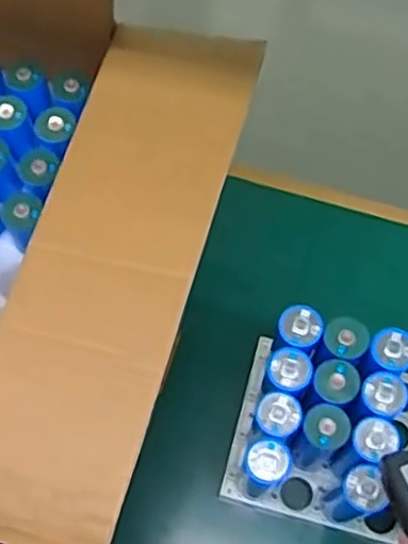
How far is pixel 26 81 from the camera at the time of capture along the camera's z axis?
0.728m

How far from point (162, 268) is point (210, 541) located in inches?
12.22

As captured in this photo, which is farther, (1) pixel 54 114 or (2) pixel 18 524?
(1) pixel 54 114

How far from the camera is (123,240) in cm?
59.0

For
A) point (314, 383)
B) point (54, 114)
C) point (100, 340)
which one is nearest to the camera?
point (100, 340)

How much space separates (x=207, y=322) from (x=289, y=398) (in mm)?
210

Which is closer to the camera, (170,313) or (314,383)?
(170,313)

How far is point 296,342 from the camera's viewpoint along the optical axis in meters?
0.652

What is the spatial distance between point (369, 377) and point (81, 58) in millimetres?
424

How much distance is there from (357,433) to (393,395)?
4.7 centimetres

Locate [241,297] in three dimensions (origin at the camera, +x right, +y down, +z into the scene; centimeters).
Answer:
(4.2, 3.1, 81.2)

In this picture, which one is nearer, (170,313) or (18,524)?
(18,524)

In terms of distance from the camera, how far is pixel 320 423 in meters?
0.619

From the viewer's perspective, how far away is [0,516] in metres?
0.492

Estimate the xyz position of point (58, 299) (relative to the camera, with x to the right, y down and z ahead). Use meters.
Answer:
(-0.116, 0.023, 0.567)

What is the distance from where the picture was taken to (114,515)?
0.481 m

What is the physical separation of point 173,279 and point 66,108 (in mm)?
252

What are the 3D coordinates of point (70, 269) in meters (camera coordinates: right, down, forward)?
(-0.108, -0.001, 0.582)

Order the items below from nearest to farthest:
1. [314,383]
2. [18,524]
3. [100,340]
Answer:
[18,524]
[100,340]
[314,383]

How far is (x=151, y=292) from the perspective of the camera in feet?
1.842

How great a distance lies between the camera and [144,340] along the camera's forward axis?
0.541 meters

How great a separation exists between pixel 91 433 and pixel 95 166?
0.235m

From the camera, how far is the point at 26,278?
1.901 feet
